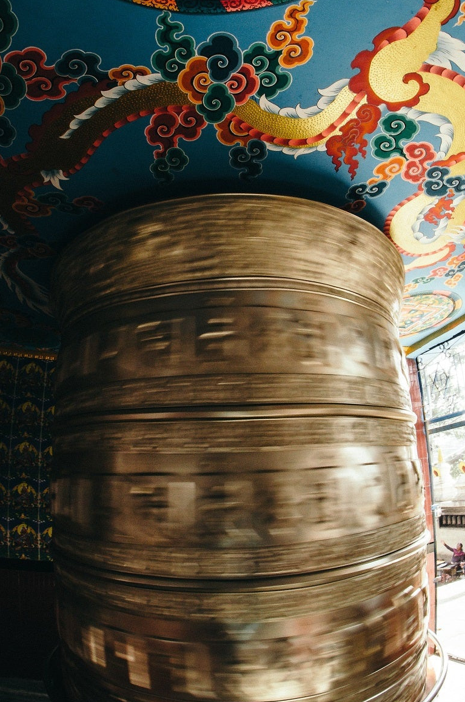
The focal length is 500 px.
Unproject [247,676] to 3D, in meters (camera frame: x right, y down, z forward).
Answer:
(0.04, 0.94, 1.49)

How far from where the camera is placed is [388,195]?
2.08 meters

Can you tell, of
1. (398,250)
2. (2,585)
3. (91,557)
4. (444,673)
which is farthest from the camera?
(2,585)

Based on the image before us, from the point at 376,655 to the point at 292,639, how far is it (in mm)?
340

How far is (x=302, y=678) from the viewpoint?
1.52m

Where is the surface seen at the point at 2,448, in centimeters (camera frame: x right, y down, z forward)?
(-179, 75, 383)

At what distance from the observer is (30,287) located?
8.76 feet

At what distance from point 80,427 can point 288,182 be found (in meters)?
1.22

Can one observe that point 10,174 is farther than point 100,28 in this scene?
Yes

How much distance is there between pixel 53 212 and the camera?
6.65ft

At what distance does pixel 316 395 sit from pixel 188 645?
32.7 inches

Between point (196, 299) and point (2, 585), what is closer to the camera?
point (196, 299)

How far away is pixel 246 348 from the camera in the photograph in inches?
61.7

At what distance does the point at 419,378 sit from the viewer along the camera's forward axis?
17.3 feet

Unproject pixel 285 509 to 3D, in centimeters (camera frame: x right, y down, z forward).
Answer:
(15, 47, 151)

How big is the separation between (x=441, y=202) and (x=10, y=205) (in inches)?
72.6

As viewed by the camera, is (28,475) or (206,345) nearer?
(206,345)

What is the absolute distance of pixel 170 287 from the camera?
5.36ft

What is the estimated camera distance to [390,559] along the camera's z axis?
1.72m

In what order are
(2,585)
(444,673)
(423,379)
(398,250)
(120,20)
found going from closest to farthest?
(120,20) < (444,673) < (398,250) < (2,585) < (423,379)

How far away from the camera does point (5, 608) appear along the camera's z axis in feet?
12.0

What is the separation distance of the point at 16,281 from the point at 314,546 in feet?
6.61

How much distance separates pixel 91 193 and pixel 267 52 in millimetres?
855
